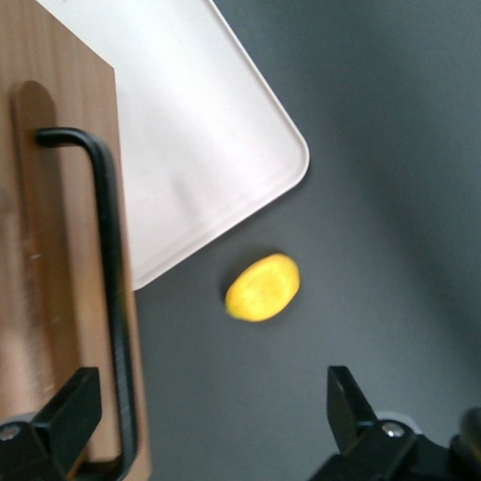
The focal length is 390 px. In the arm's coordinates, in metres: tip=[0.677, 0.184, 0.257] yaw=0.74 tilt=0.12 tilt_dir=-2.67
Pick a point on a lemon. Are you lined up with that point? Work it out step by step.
Lemon: at (268, 285)
Where the gripper would land: (254, 270)
Error right in the image ≈ 0.013 m
Error up in the image ≈ -0.015 m
Image right, in the arm's axes = (cos(yaw), sin(yaw)) = (cos(0.74), sin(0.74)) = (0.738, 0.674)
Image up, in the arm's axes = (-sin(yaw), cos(yaw)) = (-0.674, 0.738)
Move = error right · image right + error up · image up = 0.013 · (0.738, 0.674) + (-0.015) · (-0.674, 0.738) = (0.020, -0.002) m
New position = tip + move = (0.677, 0.184) + (0.020, -0.002) = (0.697, 0.182) m
Length of the move = √(0.020² + (-0.002)²) = 0.02010 m
Lined up (within 0.02 m)? 0.02010 ≥ 0.02, so no
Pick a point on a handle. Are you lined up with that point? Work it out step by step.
Handle: at (54, 137)
Where the gripper would land: (254, 270)
Error right in the image ≈ -0.078 m
Error up in the image ≈ 0.101 m
Image right, in the arm's axes = (cos(yaw), sin(yaw)) = (cos(0.74), sin(0.74)) = (0.738, 0.674)
Image up, in the arm's axes = (-sin(yaw), cos(yaw)) = (-0.674, 0.738)
Move = error right · image right + error up · image up = -0.078 · (0.738, 0.674) + 0.101 · (-0.674, 0.738) = (-0.126, 0.022) m
New position = tip + move = (0.677, 0.184) + (-0.126, 0.022) = (0.551, 0.206) m
Length of the move = √((-0.126)² + 0.022²) = 0.128 m
Lined up (within 0.02 m)? 0.128 ≥ 0.02, so no
